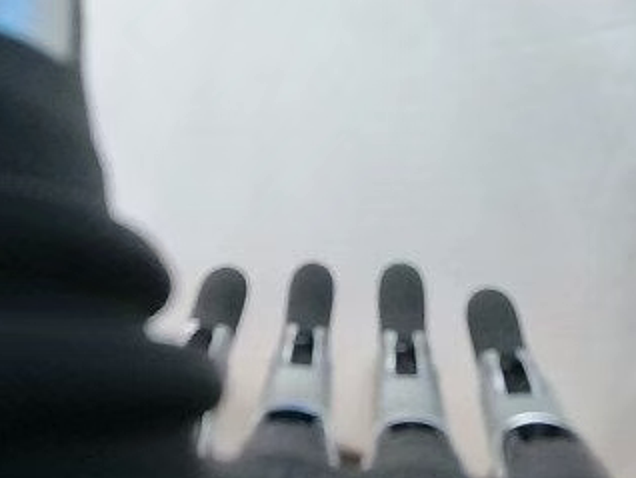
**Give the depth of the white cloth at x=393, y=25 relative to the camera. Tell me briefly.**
The white cloth at x=393, y=25 is at a depth of 31.6cm.

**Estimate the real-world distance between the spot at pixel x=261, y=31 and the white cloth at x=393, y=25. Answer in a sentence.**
Taking depth into account, the spot at pixel x=261, y=31 and the white cloth at x=393, y=25 are 7.5cm apart.

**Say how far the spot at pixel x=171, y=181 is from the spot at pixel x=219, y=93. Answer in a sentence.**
The distance of the spot at pixel x=171, y=181 from the spot at pixel x=219, y=93 is about 5.6cm.

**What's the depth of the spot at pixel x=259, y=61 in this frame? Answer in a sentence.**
Along the camera's viewing axis, the spot at pixel x=259, y=61 is 32.8cm out.

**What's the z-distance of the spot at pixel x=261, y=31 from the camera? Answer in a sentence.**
The range from the camera to the spot at pixel x=261, y=31 is 33.1cm.

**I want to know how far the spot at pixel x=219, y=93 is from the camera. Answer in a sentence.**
The camera sees the spot at pixel x=219, y=93 at a depth of 33.0cm.

